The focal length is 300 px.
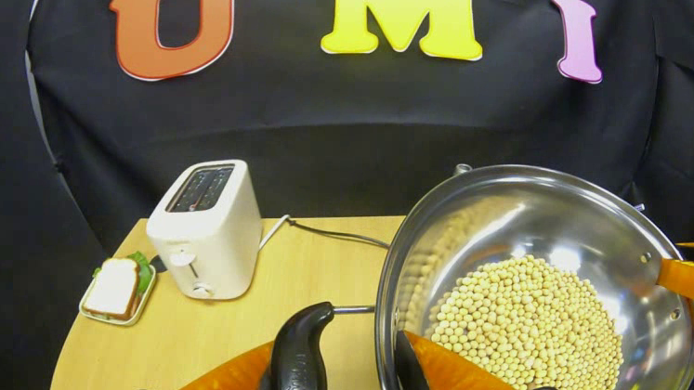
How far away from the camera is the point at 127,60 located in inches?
17.67

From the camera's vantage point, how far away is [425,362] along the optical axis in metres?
0.099

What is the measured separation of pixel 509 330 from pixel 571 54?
74.0 centimetres

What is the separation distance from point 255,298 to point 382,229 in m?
0.277

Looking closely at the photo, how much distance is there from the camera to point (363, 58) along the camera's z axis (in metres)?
0.549

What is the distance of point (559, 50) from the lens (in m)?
0.493

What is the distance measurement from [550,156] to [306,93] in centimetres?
61.4

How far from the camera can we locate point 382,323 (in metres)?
0.114

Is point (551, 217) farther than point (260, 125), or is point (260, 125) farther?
point (260, 125)

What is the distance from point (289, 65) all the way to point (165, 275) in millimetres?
511

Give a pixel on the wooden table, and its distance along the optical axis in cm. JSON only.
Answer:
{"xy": [169, 348], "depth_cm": 31.6}

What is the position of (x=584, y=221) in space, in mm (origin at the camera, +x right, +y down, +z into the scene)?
(193, 20, 184)

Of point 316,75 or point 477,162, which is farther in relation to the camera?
point 477,162

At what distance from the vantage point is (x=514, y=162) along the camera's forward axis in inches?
25.34

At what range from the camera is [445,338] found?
6.54 inches

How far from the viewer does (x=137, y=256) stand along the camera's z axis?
428 millimetres

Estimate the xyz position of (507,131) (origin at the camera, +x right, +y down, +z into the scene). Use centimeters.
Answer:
(37.4, -17.5, 61.0)

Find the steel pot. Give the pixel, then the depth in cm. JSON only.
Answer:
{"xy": [542, 246], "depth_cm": 20.5}

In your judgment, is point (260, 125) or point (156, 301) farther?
point (260, 125)
